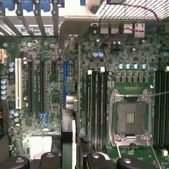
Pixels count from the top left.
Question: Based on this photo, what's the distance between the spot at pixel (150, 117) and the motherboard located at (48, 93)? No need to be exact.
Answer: Best guess: 19 centimeters.

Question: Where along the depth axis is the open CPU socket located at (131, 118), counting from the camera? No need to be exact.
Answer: The depth is 34 centimeters.

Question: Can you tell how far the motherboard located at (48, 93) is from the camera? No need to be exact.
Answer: It's roughly 31 centimeters from the lens.

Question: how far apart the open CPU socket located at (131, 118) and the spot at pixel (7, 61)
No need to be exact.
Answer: Best guess: 24 centimeters.

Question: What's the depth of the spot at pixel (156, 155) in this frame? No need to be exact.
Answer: Around 35 centimeters.

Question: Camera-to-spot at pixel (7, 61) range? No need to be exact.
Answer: Estimated at 30 centimeters.

